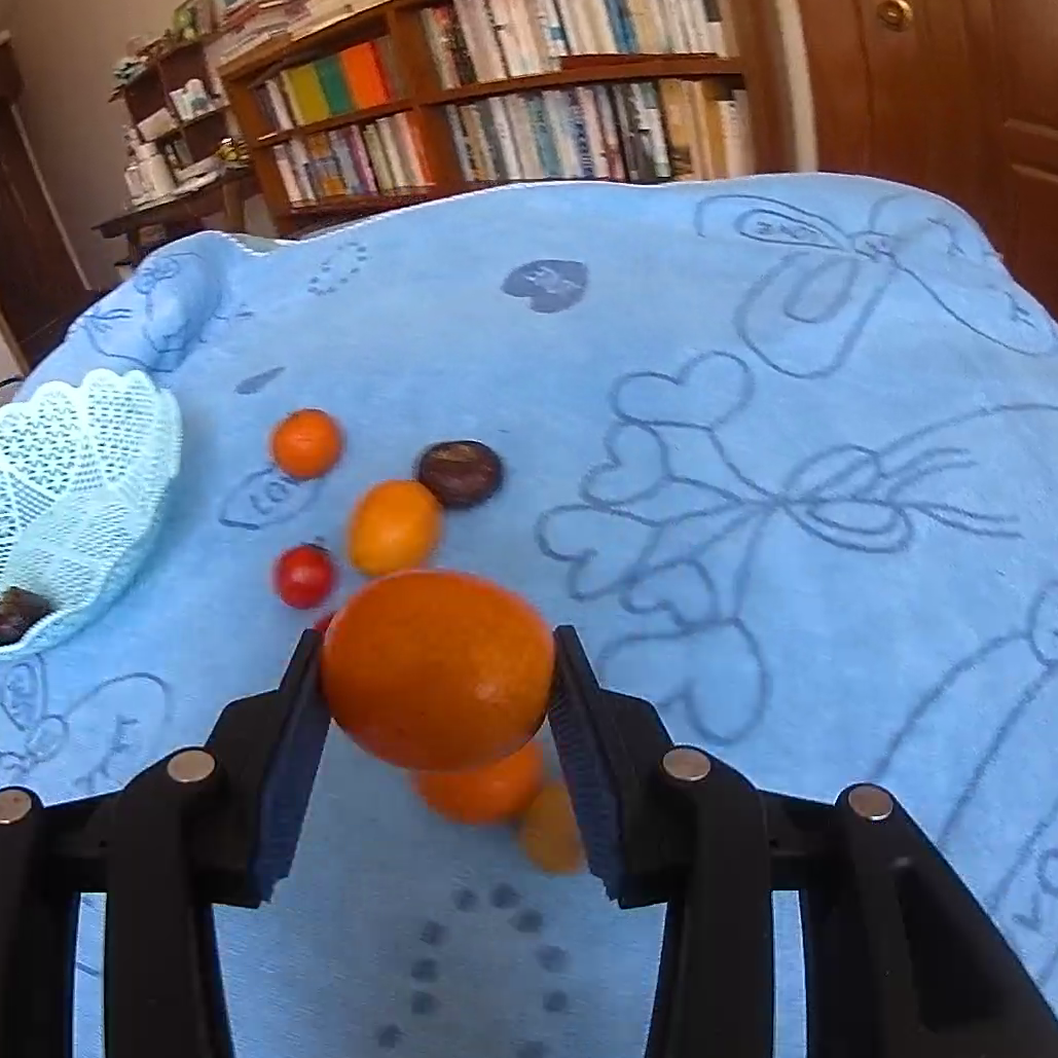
- Which side of centre would the blue cloth at pixel (824, 494) appear on in a copy of this photo wrongly mirrored left-to-right once, right or left?
= left
- Advising a photographer using on-camera flash on two matching objects: which risks being overexposed, the big orange at pixel (435, 669) or the dark brown fruit at pixel (458, 470)?
= the big orange
- Ranking the objects by how close they appear to the image's bottom edge, closest first, does the big orange at pixel (435, 669) rank above the dark brown fruit at pixel (458, 470)?
= yes
